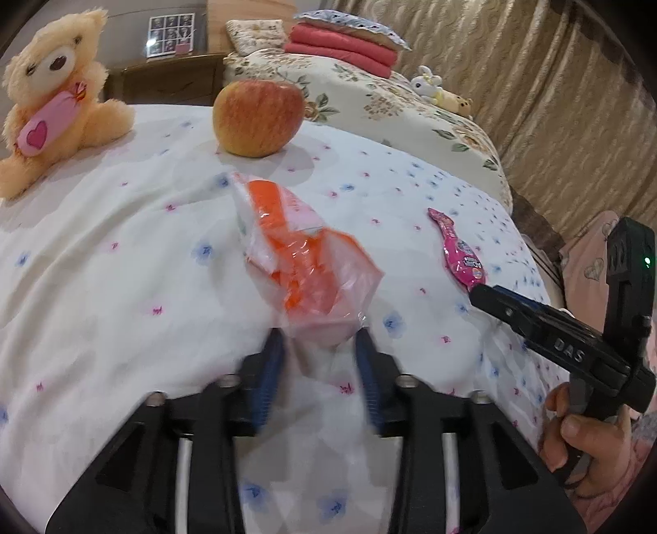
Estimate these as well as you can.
Input: what's the gap in depth from point 413,372 to point 148,159
Measure in cm.
Output: By about 5.8 centimetres.
Input: Which one is less deep in the scene, point 490,343 or point 388,179?
Output: That would be point 490,343.
Input: Point 255,85 or point 437,196, farther from camera?
Output: Point 437,196 lies farther out.
